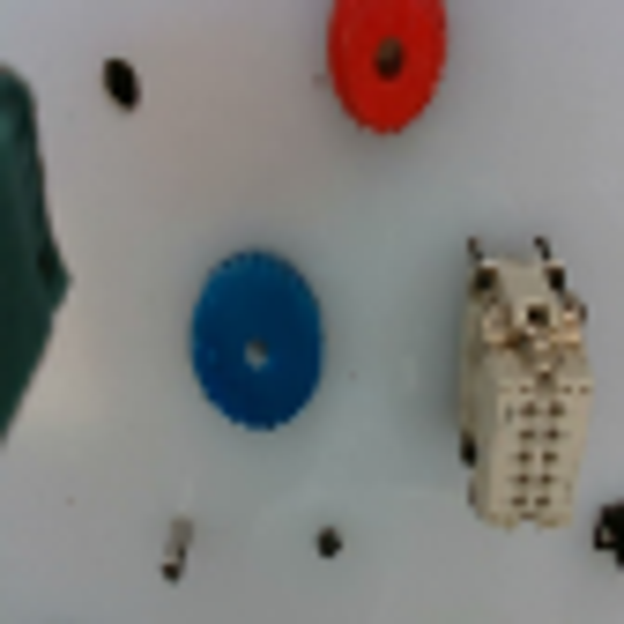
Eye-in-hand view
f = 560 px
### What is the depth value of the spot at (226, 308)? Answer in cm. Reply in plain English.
Roughly 29.7 cm.

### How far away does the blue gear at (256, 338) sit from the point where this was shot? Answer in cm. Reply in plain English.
Estimated at 30.1 cm.

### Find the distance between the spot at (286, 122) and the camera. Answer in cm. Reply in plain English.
Approximately 27.1 cm.

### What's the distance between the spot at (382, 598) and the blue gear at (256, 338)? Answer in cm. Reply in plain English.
22.2 cm

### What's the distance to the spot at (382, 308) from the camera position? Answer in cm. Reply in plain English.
It's roughly 30.5 cm from the lens.

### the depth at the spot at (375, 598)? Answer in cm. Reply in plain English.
37.7 cm from the camera.

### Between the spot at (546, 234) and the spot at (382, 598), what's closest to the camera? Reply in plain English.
Closer: the spot at (546, 234)

